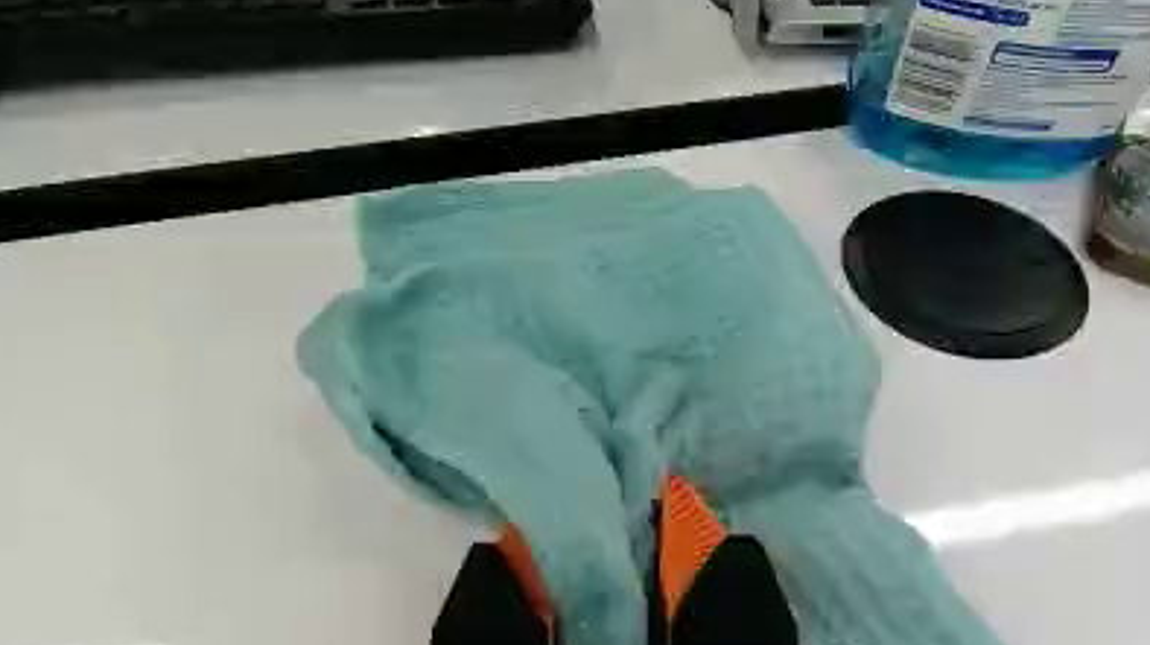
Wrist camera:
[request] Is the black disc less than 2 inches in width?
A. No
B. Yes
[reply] A. No
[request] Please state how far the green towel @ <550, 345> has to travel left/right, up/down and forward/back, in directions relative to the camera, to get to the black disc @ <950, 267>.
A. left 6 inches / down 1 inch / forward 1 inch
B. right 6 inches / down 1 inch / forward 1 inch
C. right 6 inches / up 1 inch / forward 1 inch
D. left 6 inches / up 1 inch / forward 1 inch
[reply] C. right 6 inches / up 1 inch / forward 1 inch
